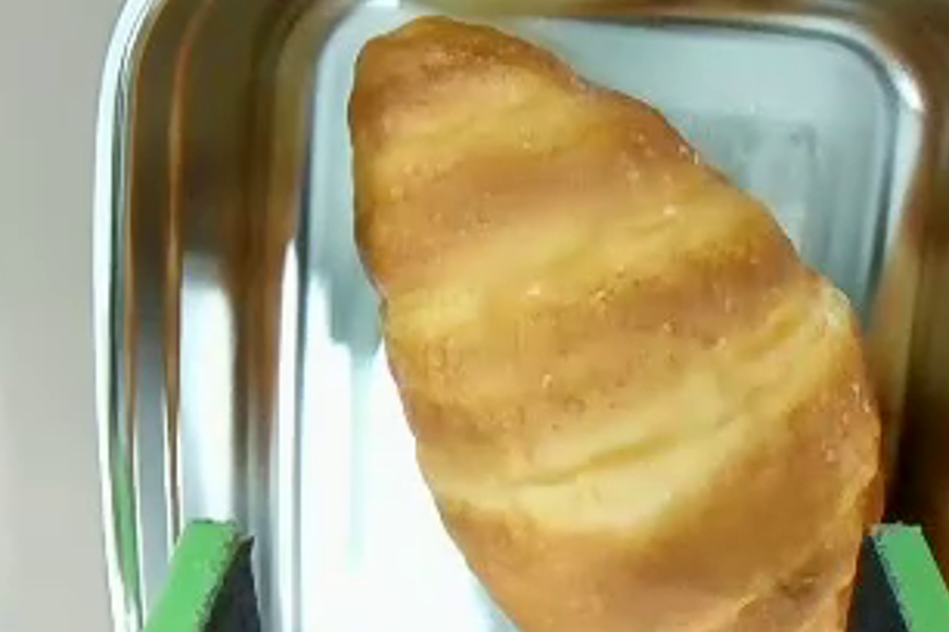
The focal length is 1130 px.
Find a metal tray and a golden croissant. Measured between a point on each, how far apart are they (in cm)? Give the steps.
Metal tray: pixel (193, 221), depth ~ 15.3 cm
Golden croissant: pixel (615, 391), depth ~ 14.1 cm
Gap in the image plane ~ 6.2 cm
Depth gap = 15.3 - 14.1 = 1.2 cm
Total distance = sqrt(gap in the image plane**2 + depth gap**2) = sqrt(6.2**2 + 1.2**2) = 6.3 cm
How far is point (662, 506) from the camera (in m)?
0.14
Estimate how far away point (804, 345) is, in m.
0.15
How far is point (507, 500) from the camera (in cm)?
14.4
